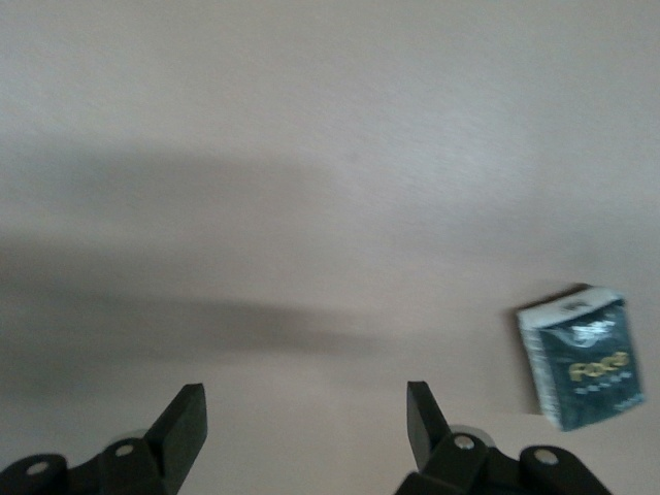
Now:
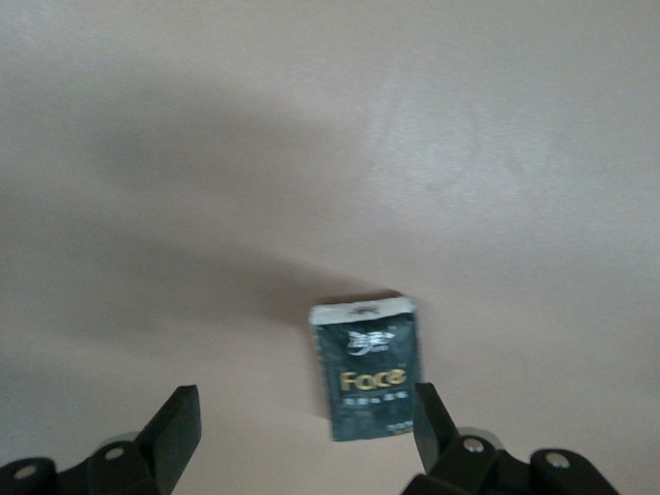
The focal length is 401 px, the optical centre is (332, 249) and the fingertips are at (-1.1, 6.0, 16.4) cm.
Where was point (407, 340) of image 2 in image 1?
[625, 324]
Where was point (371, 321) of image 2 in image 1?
[590, 313]
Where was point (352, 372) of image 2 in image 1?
[579, 363]
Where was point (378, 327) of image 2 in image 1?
[597, 318]
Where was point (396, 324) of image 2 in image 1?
[612, 312]
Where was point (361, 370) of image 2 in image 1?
[587, 360]
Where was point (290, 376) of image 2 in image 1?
[500, 382]
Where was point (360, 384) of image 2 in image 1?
[589, 372]
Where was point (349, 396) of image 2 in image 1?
[578, 385]
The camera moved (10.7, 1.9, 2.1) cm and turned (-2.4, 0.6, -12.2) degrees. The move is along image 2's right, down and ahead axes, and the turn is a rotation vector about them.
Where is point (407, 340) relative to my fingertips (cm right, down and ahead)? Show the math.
In image 1: (625, 324)
Lens distortion: small
Corrected for the turn = (625, 324) rotated by (2.4, -0.6, 12.2) degrees = (596, 365)
Parallax in x = 596 - 407 = 189 px
Pixels from centre = 596 - 332 = 264 px
Depth = (focal length × move right - pixels from centre × move ahead) / parallax = (401 × 10.7 - 264 × 2.1) / 189 = (4290.7 - 554.4) / 189 = 3736.3 / 189 = 19.8 cm
Right of the camera = (x - centre x) × depth / focal length = (407 - 332) × 19.8 / 401 = 3.7 cm
Down from the camera = (y - centre y) × depth / focal length = (340 - 249) × 19.8 / 401 = 4.5 cm
From the fingertips = (right, down, depth) - fingertips = (3.7, 4.5, 19.8) - (-1.1, 6.0, 16.4) = (4.8, -1.5, 3.4) cm
Would closing now pinch that exact spot? no
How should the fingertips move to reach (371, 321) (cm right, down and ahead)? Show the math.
In image 1: (590, 313)
Lens distortion: small
Corrected for the turn = (590, 313) rotated by (2.4, -0.6, 12.2) degrees = (565, 347)
Parallax in x = 565 - 371 = 194 px
Pixels from centre = 565 - 332 = 233 px
Depth = (focal length × move right - pixels from centre × move ahead) / parallax = (401 × 10.7 - 233 × 2.1) / 194 = (4290.7 - 489.3) / 194 = 3801.4 / 194 = 19.6 cm
Right of the camera = (x - centre x) × depth / focal length = (371 - 332) × 19.6 / 401 = 1.9 cm
Down from the camera = (y - centre y) × depth / focal length = (321 - 249) × 19.6 / 401 = 3.5 cm
From the fingertips = (right, down, depth) - fingertips = (1.9, 3.5, 19.6) - (-1.1, 6.0, 16.4) = (3.0, -2.5, 3.2) cm
Would closing now pinch that exact spot? no
